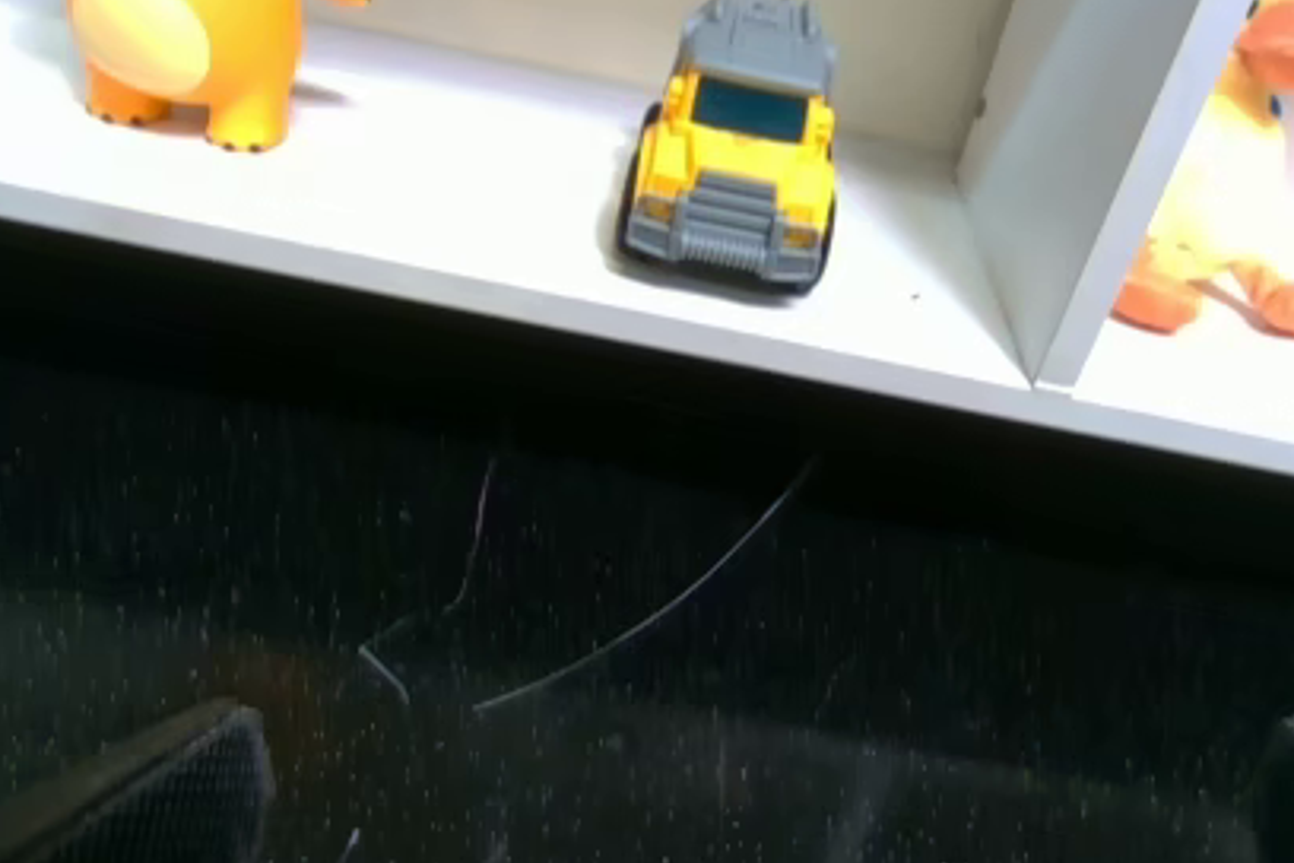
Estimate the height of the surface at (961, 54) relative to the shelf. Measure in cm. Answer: 3.8 cm
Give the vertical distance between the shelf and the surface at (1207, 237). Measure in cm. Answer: 2.6 cm
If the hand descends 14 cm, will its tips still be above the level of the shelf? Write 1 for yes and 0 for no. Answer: 0
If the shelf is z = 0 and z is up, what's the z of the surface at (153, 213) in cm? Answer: 0.0 cm
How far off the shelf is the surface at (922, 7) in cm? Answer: 5.3 cm
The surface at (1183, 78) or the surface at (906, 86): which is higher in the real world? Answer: the surface at (1183, 78)
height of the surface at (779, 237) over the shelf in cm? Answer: 2.7 cm
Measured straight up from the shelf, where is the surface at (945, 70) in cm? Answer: 3.1 cm
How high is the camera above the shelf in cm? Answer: 14.8 cm
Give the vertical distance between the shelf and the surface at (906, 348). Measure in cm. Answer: 0.0 cm
